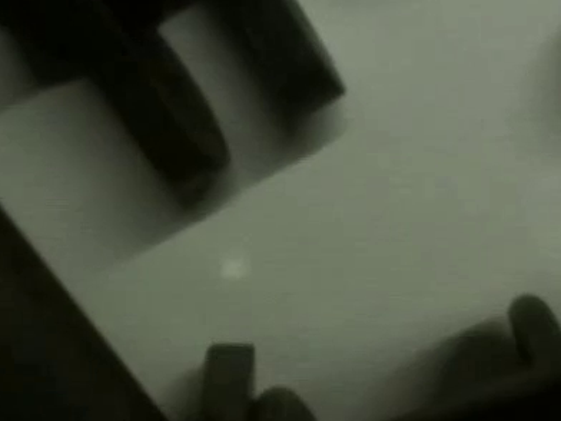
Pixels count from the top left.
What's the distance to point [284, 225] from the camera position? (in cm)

17.2

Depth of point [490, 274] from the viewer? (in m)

0.177

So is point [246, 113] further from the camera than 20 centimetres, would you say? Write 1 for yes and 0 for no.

0

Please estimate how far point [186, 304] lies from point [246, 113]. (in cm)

3.5

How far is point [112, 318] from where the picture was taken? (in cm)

17.7

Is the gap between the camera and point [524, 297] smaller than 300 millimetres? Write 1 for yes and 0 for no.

1

